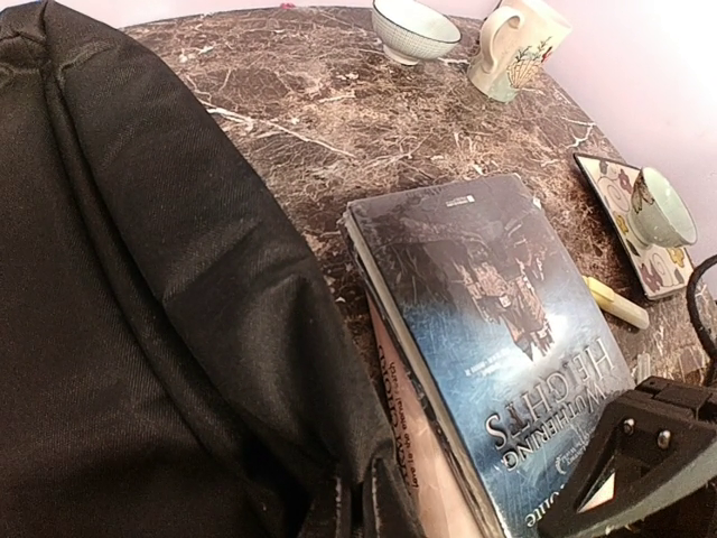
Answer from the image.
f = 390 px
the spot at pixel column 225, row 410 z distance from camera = 4.9 inches
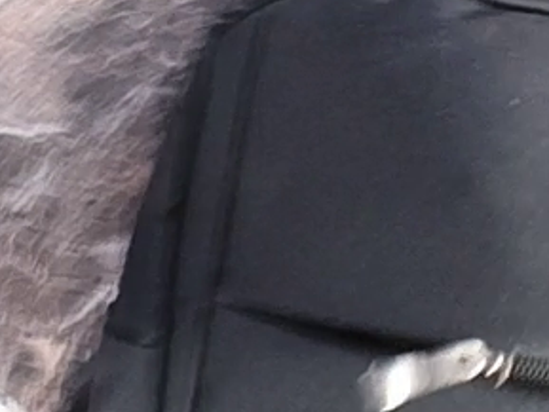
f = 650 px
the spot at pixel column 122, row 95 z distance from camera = 11.0 inches
